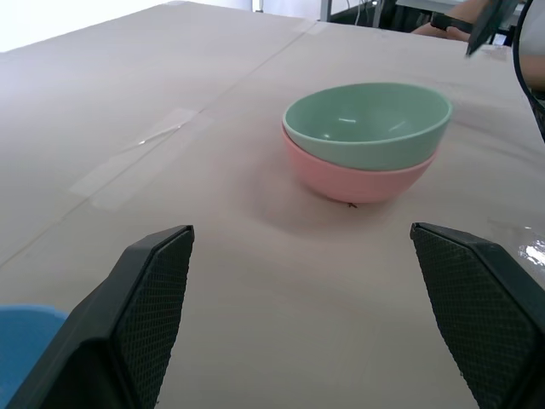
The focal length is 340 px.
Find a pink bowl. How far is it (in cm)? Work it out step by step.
Position in the image: (358, 181)
Edge pixels: (289, 159), (416, 179)
Size in pixels = sqrt((416 - 289)^2 + (179 - 159)^2) = 129 px
Real size: about 10.0 cm
Distance from the camera = focal length * real size / size in pixels = 340 * 10.0 / 129 = 26.4 cm
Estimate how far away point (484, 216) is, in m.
0.28
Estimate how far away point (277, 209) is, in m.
0.29
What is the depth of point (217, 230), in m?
0.27
